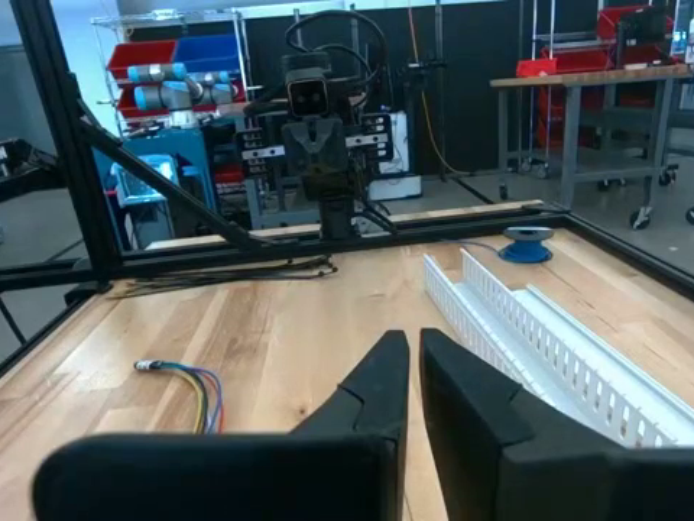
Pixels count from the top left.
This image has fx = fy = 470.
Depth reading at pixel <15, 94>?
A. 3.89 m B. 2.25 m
A
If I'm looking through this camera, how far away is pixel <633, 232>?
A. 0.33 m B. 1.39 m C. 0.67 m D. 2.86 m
D
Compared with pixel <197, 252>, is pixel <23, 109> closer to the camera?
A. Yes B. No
B
